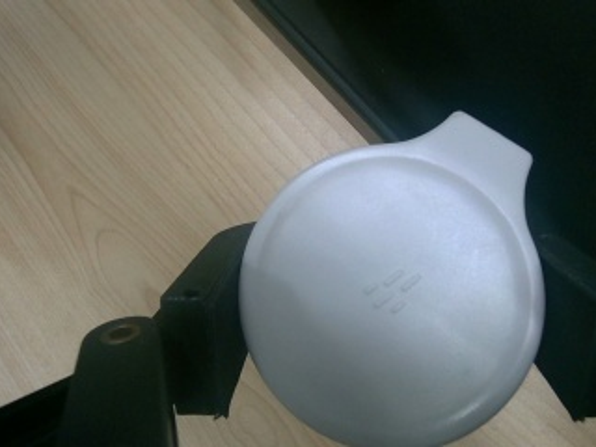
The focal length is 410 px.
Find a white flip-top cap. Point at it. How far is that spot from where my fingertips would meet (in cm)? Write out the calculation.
Where the fingertips would meet: pixel (377, 247), depth ≈ 11.2 cm
White flip-top cap: pixel (392, 287), depth ≈ 8.0 cm
Forward = object depth - fingertip depth = 8.0 - 11.2 = -3.2 cm
Right of the fingertips ≈ 0.0 cm
Down from the fingertips ≈ 0.6 cm
Distance = √(forward² + right² + down²) = √((-3.2)² + 0.0² + 0.6²) = 3.3 cm
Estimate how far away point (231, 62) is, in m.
0.333
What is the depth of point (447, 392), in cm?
7.5
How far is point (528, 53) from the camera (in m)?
0.298
